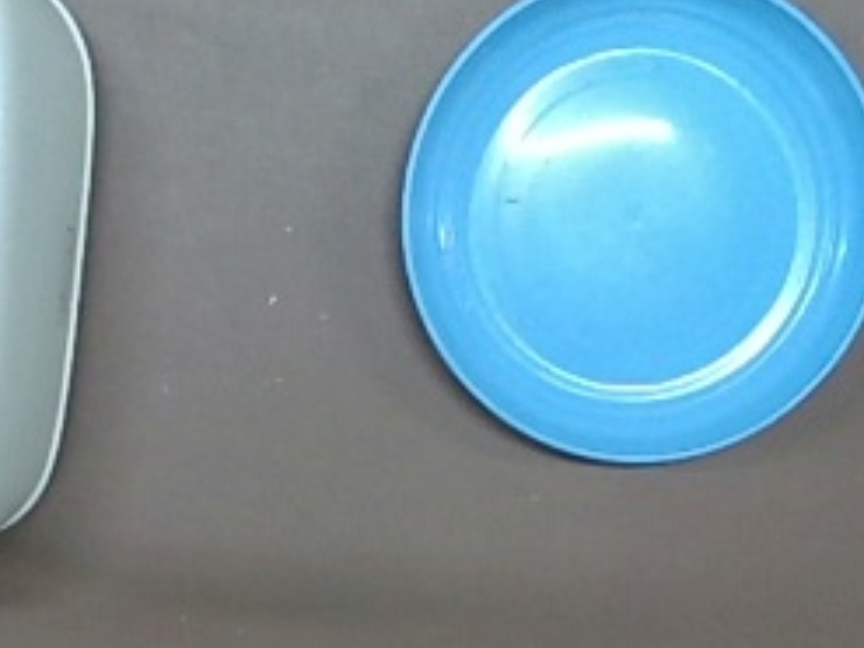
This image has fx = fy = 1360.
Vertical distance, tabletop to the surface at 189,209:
0.0 inches
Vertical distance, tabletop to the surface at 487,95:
0.6 inches
